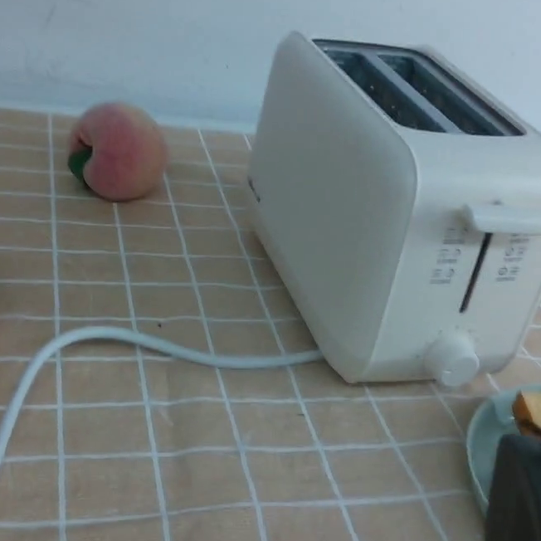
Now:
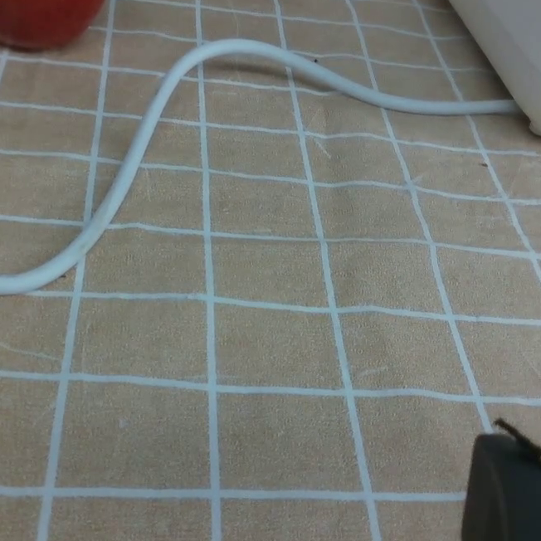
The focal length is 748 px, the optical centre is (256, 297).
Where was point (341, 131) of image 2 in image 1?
[181, 396]
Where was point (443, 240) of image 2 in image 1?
[267, 498]
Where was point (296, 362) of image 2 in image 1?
out of view
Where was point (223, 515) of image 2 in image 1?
out of view
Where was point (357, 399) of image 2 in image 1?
out of view
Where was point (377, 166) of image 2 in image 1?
[213, 427]
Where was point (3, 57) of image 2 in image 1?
out of view
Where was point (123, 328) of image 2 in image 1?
out of view
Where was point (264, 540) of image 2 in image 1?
out of view
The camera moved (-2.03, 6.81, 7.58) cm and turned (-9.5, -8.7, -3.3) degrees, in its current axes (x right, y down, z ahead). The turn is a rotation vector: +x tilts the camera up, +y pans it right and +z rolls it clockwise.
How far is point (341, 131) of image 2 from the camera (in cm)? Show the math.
In image 1: (181, 396)
Lens distortion: small
With the camera's turn undone = (181, 396) rotated by (9.5, 8.7, 3.3) degrees = (293, 270)
Shift in y = 270 - 131 = 139 px
Pixels from centre = 270 - 297 = -27 px
Depth = (focal length · move down - pixels from centre · move ahead) / shift = (748 · 6.81 - (-27) · 7.58) / 139 = (5093.88 - (-204.66)) / 139 = 5298.54 / 139 = 38.1 cm
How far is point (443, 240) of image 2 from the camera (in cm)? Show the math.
In image 1: (267, 498)
Lens distortion: small
With the camera's turn undone = (267, 498) rotated by (9.5, 8.7, 3.3) degrees = (372, 375)
Shift in y = 375 - 240 = 135 px
Pixels from centre = 375 - 297 = 78 px
Depth = (focal length · move down - pixels from centre · move ahead) / shift = (748 · 6.81 - 78 · 7.58) / 135 = (5093.88 - 591.24) / 135 = 4502.64 / 135 = 33.4 cm
